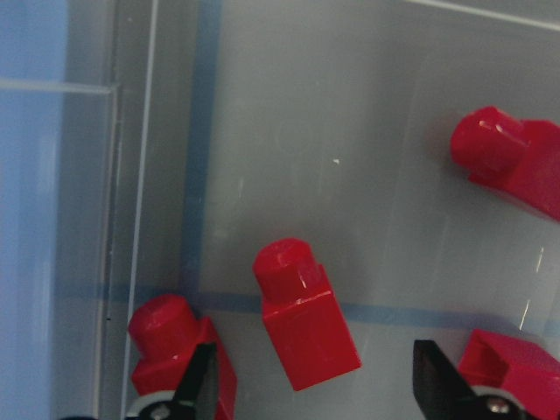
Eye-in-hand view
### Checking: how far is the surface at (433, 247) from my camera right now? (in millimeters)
201

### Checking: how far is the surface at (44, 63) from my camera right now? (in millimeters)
171

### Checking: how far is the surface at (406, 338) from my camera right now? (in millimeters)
212

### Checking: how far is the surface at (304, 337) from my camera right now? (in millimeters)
167

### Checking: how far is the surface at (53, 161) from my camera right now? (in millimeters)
181

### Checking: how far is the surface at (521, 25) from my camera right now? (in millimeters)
179

